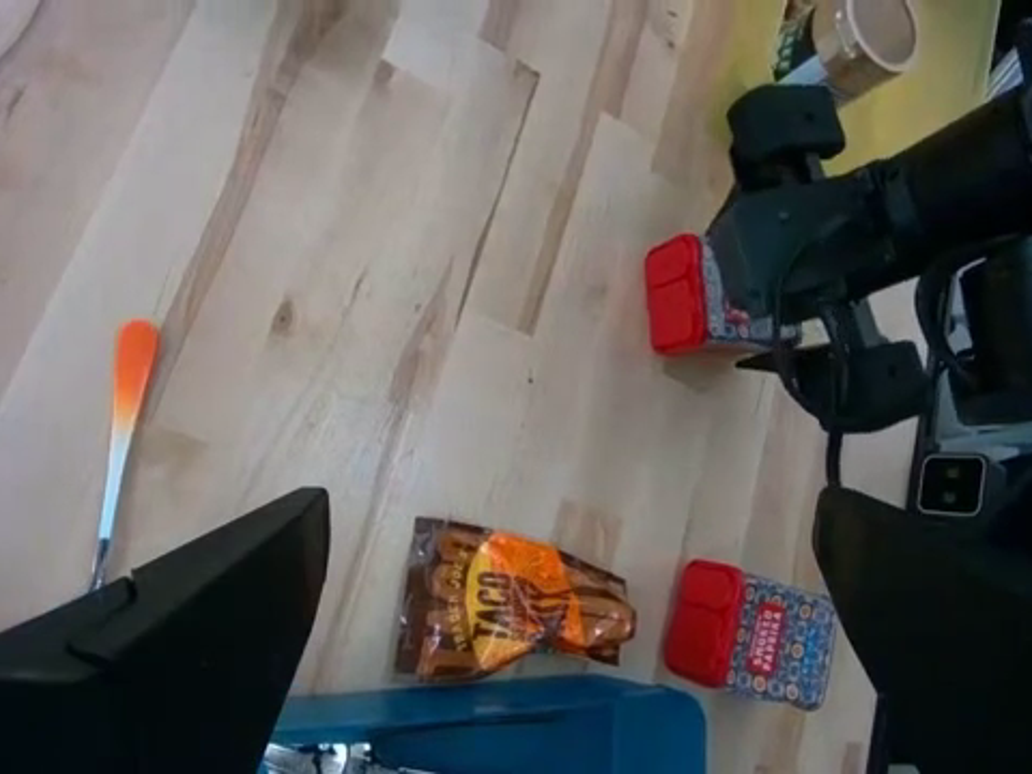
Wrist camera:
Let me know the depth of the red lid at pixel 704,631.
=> About 0.384 m.
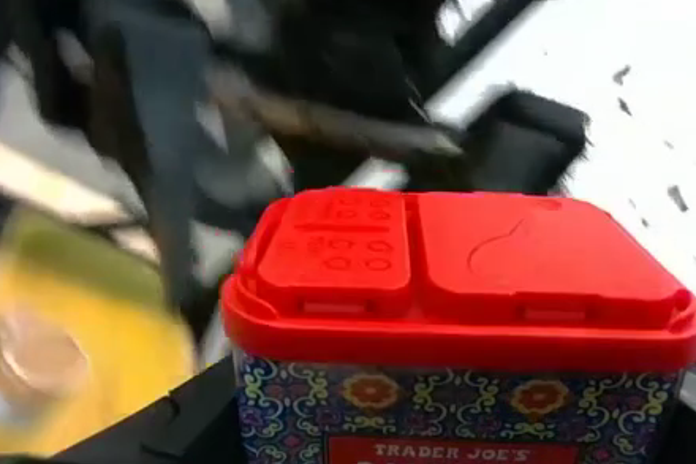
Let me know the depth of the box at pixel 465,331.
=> About 0.064 m.
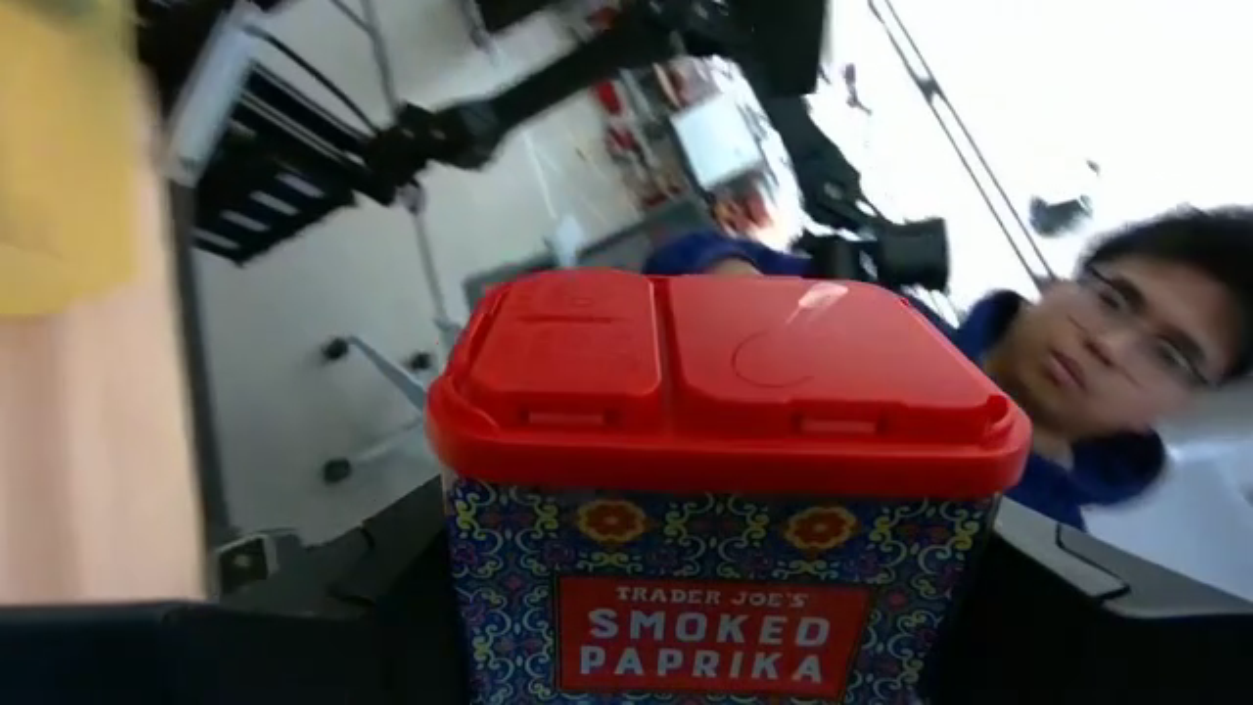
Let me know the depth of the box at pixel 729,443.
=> About 0.064 m.
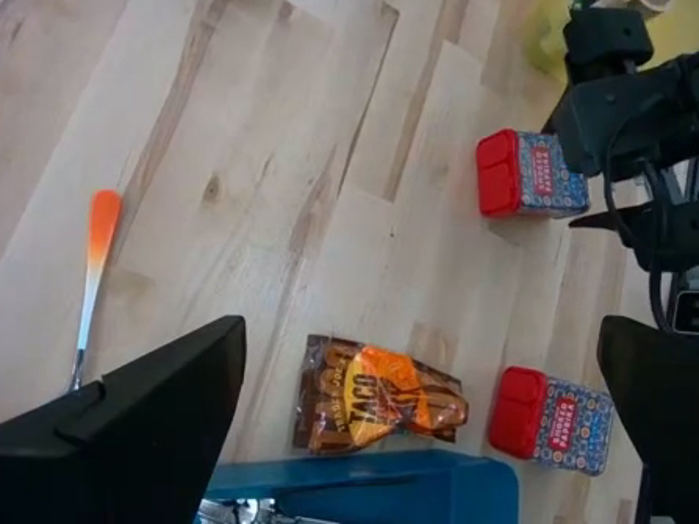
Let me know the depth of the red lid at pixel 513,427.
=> About 0.383 m.
